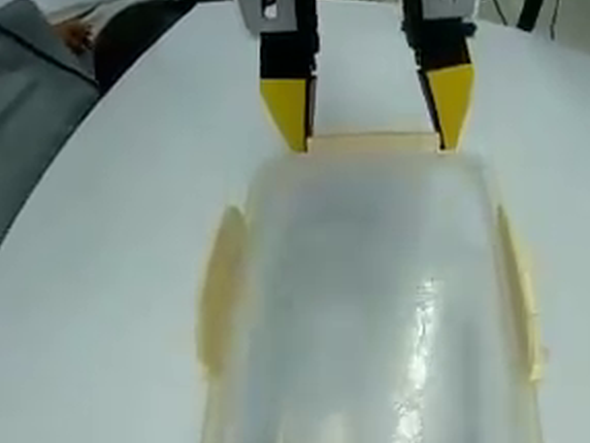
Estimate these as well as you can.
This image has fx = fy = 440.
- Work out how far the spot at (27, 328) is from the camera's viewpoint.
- Somewhere near 0.253m.
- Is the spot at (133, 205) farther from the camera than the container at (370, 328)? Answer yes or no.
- Yes.
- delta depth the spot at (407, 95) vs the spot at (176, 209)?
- The spot at (407, 95) is farther by 0.089m.
